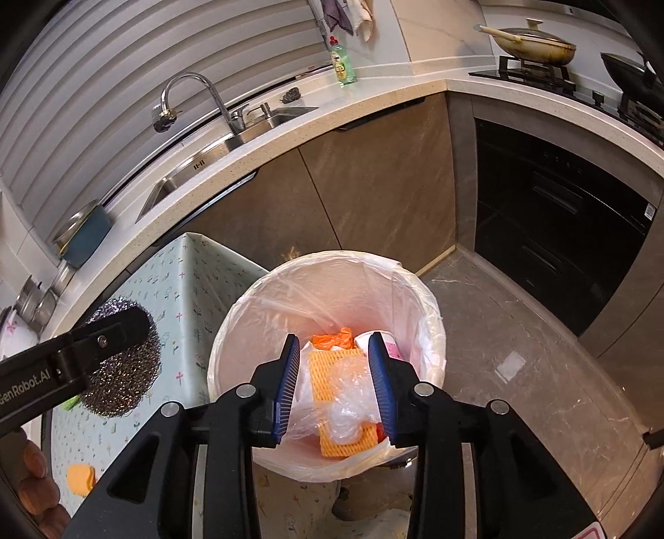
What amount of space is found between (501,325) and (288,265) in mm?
896

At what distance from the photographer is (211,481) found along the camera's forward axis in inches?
1.64

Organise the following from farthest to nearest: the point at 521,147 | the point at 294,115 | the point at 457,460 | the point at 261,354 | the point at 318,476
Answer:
the point at 294,115 → the point at 521,147 → the point at 261,354 → the point at 318,476 → the point at 457,460

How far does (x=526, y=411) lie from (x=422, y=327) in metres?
0.813

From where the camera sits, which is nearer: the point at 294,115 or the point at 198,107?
the point at 294,115

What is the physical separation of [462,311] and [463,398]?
0.352 meters

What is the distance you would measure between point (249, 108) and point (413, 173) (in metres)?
0.673

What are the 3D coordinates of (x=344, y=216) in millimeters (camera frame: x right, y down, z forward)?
(30, -176, 705)

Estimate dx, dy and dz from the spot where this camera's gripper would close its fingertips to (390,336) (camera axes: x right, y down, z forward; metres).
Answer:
(0.080, 0.045, 0.227)

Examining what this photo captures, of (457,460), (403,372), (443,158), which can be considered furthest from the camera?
(443,158)

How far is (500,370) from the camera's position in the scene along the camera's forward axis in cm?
74.0

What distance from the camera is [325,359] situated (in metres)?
0.303

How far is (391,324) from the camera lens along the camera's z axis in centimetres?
34.3

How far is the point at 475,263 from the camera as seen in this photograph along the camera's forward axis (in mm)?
1031

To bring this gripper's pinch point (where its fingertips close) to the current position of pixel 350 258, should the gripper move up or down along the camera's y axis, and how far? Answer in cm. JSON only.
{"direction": "up", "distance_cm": 6.1}

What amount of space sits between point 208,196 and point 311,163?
25.0cm

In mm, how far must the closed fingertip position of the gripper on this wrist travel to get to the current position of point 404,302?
170

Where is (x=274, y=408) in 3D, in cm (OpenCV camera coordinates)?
(-1.9, 4.1, 7.4)

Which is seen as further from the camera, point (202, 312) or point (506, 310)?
point (506, 310)

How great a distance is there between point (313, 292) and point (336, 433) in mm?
186

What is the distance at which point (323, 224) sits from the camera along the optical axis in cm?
68.9

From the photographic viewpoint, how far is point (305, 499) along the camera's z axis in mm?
220

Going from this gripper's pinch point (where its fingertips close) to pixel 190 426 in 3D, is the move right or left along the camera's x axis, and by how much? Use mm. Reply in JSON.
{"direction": "left", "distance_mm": 47}

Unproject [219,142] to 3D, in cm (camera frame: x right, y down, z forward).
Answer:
(-44.0, -52.9, 81.9)

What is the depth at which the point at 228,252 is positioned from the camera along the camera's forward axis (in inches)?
22.13

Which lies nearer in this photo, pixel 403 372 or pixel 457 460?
pixel 457 460

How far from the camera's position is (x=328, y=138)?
1.783 feet
